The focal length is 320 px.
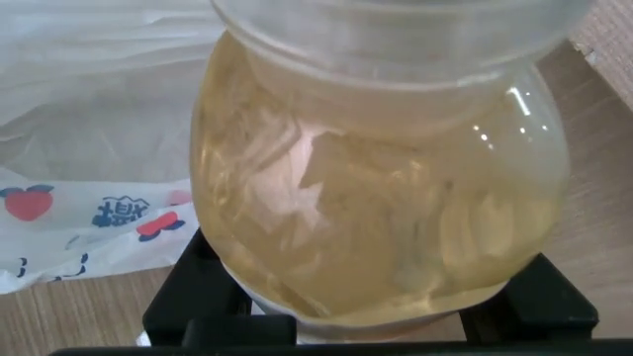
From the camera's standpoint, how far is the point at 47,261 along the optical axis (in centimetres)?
18.0

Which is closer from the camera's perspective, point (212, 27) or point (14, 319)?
point (14, 319)

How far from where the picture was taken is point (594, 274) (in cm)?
32.4

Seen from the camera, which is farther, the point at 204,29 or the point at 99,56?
the point at 204,29

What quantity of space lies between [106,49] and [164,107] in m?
0.068

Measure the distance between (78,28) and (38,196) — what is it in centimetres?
13.0

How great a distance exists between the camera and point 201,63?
0.300 metres

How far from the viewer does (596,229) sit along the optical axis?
0.322 metres

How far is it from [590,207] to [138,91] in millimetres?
447

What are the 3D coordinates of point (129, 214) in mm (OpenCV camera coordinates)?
(-147, 29, 249)

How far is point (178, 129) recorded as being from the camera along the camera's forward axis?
1.002 feet

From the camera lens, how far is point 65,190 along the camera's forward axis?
0.786ft

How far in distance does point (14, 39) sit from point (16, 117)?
0.177 ft

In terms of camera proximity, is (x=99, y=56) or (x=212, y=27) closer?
(x=99, y=56)

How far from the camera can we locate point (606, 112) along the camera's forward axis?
315 millimetres

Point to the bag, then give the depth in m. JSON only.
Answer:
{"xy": [89, 148], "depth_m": 0.261}

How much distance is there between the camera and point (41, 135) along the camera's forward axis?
241 mm

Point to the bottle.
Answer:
[386, 189]

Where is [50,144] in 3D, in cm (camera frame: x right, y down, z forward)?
(-20.8, -2.6, 24.8)
